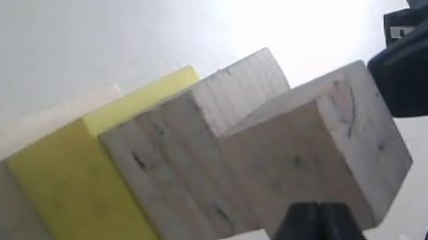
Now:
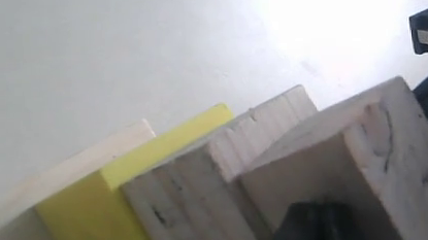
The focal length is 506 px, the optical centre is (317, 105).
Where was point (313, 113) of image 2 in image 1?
[281, 80]
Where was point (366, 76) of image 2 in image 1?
hidden
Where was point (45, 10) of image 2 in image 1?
out of view
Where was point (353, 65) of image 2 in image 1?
[308, 70]
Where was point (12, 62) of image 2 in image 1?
out of view
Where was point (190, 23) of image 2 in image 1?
[156, 14]
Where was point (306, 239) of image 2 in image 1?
on the gripper
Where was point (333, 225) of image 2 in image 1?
on the gripper
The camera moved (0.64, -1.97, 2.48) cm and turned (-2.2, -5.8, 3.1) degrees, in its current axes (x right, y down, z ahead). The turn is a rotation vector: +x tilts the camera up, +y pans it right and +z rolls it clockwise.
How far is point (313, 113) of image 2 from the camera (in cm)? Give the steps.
Match in image 1: (281, 80)
Lens distortion: small
Without the rotation = (281, 80) rotated by (2.2, 5.8, -3.1) degrees = (330, 61)
Disparity in y = 61 − 113 = -52 px
Pixels from centre = 61 − 105 = -44 px
Depth = (focal length × move down − pixels from centre × move ahead) / disparity = (506 × (-1.97) − (-44) × 2.48) / (-52) = (-996.82 − (-109.12)) / (-52) = -887.7 / (-52) = 17.1 cm
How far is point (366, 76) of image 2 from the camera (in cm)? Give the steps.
Match in image 1: hidden, so can't triangulate
Estimated depth ≈ 54.3 cm
